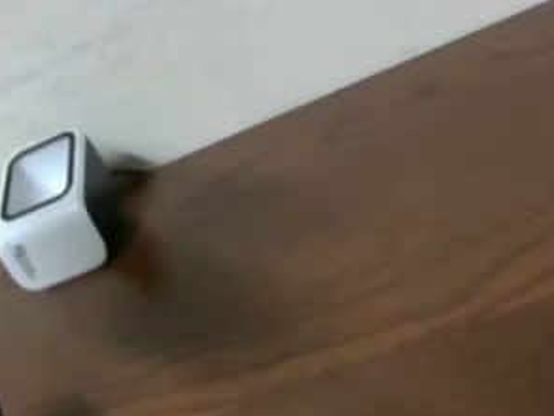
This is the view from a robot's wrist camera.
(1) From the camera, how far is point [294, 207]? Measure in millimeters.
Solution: 463 mm
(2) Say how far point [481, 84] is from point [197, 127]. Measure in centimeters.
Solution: 27.8 cm
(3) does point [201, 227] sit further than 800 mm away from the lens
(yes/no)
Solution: no
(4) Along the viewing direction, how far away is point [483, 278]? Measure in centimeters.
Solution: 32.5 cm
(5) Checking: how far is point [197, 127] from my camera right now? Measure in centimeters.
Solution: 61.8 cm
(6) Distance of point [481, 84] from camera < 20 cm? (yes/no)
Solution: no
